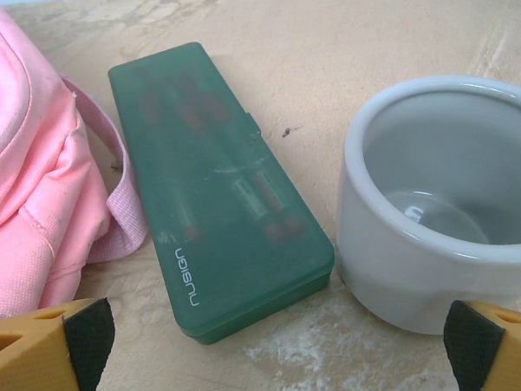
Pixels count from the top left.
**Question:** Suppose the grey cup near [452, 204] and a cup placed at the exact middle of the image trade positions. Which way does the cup travel, left or right?
**Answer:** Right.

**Question:** To tow the grey cup near [452, 204] closer to the centre of the photo, which side of it should the rope be tied to, left or right?
**Answer:** Left.

